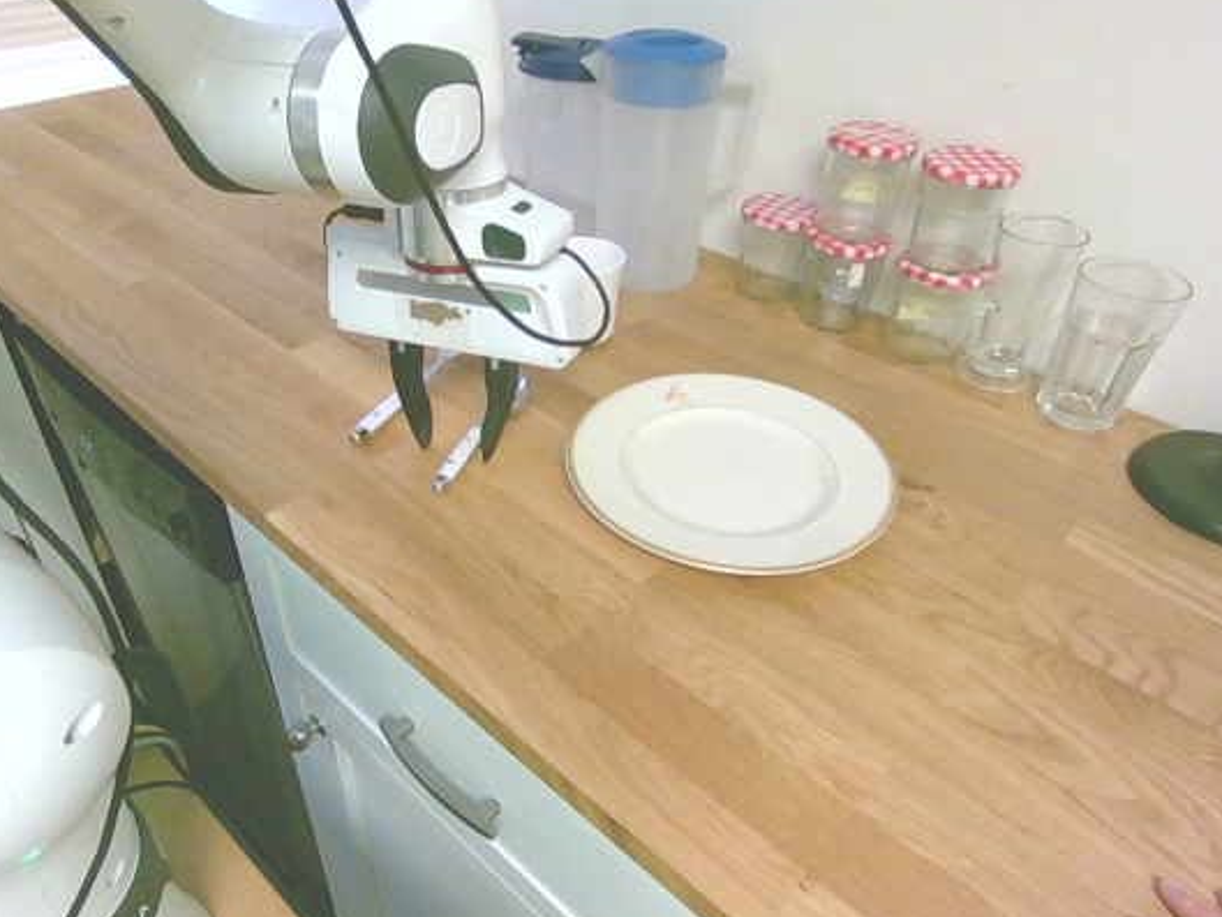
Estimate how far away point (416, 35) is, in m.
0.499
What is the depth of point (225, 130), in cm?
51.1
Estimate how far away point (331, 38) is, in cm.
49.1
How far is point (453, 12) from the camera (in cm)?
52.5
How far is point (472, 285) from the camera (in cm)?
64.0
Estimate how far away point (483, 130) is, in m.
0.545
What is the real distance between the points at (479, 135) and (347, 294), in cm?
19.2
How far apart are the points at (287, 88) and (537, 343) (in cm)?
23.1
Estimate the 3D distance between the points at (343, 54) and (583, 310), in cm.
23.7
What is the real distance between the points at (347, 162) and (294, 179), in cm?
4.5
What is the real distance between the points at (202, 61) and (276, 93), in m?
0.049
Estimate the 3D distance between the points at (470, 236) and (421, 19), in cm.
13.4
